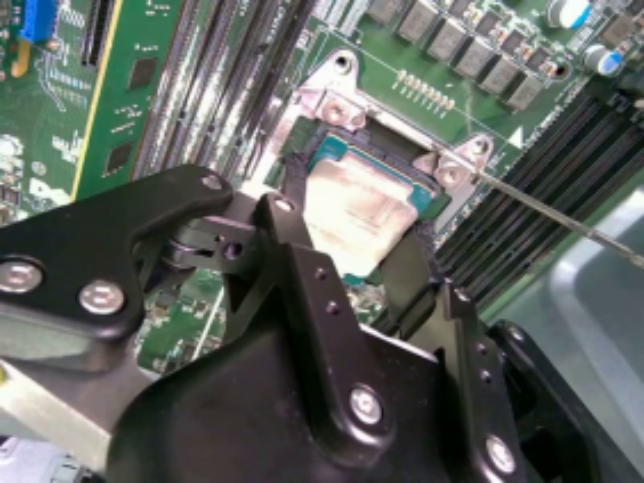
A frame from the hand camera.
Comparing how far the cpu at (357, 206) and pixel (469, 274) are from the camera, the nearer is the cpu at (357, 206).
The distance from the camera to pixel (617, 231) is 6.1 inches.
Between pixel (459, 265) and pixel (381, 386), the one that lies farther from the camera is pixel (459, 265).
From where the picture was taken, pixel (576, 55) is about 4.8 inches away.
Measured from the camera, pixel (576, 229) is 3.9 inches away.
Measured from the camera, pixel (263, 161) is 5.7 inches away.
